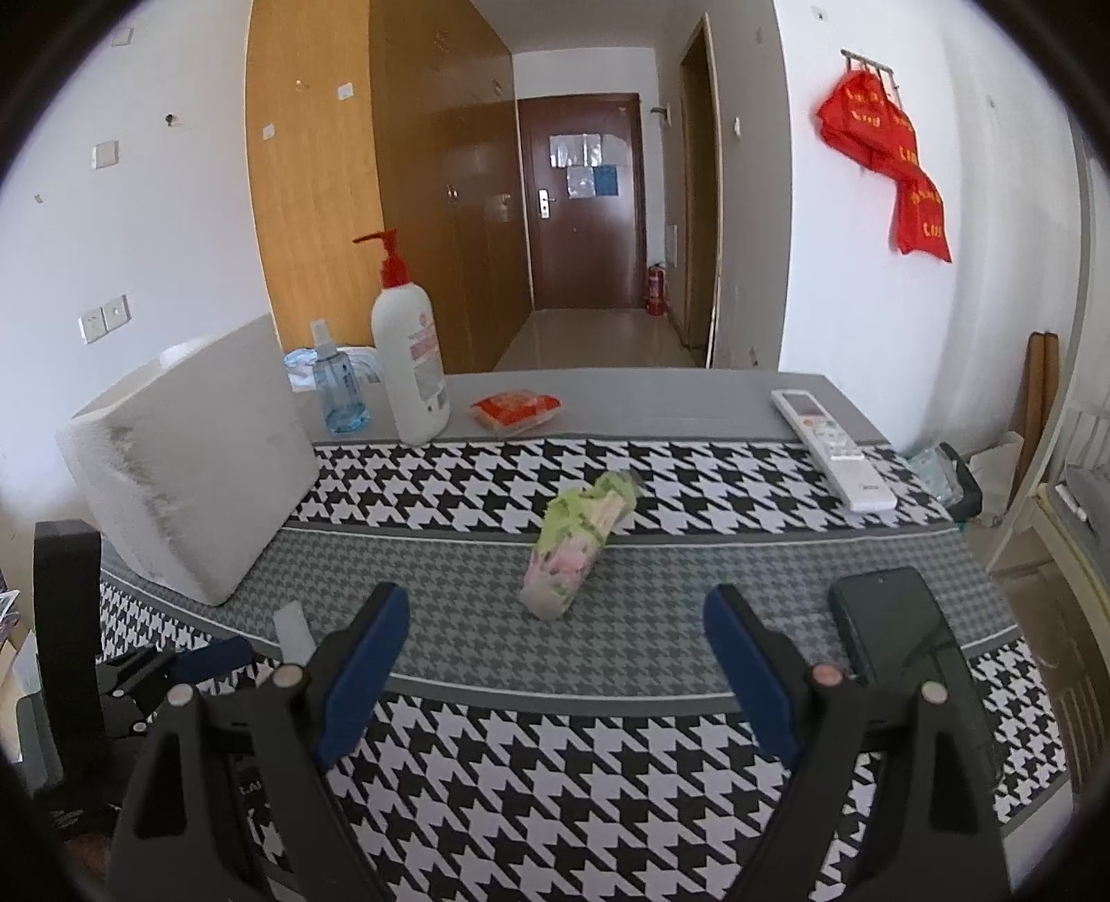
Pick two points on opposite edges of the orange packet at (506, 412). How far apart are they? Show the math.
Actual size ≈ 8.2 cm
Endpoints: (476, 419), (559, 401)
Size in pixels = sqrt((559 - 476)^2 + (419 - 401)^2) = 85 px
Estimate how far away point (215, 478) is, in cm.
22.4
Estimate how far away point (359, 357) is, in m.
1.326
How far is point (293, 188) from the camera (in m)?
1.053
